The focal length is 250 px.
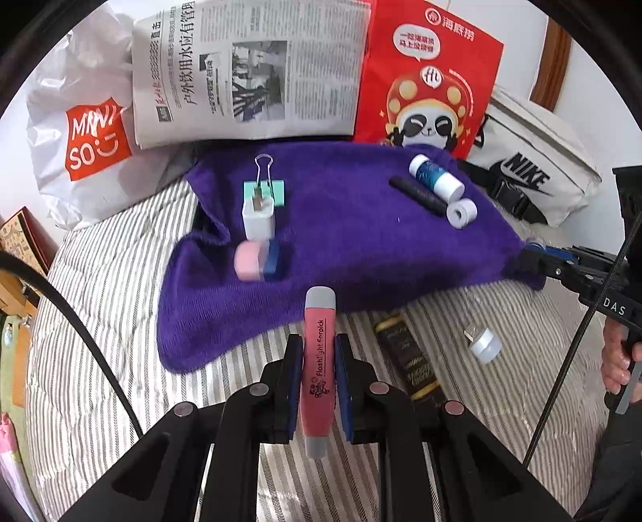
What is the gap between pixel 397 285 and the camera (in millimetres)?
163

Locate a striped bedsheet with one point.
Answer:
(100, 321)

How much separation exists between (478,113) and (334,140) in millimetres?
254

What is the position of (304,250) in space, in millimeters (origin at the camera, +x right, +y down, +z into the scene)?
(-10, -24, 208)

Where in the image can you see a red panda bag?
[429, 76]

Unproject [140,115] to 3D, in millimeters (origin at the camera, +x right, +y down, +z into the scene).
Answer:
(-144, -134, 128)

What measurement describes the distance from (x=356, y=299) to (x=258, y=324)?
0.068m

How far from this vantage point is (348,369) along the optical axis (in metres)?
0.090

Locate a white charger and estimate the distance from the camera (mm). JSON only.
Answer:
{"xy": [259, 217], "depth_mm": 190}

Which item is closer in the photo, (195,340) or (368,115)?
(195,340)

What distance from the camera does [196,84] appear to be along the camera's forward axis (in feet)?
0.563

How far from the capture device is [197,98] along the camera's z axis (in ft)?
0.576

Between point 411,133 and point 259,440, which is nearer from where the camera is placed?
point 259,440

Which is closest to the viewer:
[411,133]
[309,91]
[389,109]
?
[309,91]

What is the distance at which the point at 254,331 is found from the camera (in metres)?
0.161

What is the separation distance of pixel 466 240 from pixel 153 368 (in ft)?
1.061

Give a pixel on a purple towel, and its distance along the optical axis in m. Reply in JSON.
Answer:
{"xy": [353, 249], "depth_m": 0.213}

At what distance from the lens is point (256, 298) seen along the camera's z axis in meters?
0.144

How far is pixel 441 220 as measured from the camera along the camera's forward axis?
0.833 feet

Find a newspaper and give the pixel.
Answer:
(248, 68)

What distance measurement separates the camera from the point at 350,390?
0.079 m

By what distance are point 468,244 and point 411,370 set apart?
17.0 cm

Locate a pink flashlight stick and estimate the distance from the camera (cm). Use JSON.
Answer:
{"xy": [318, 361], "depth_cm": 11.1}
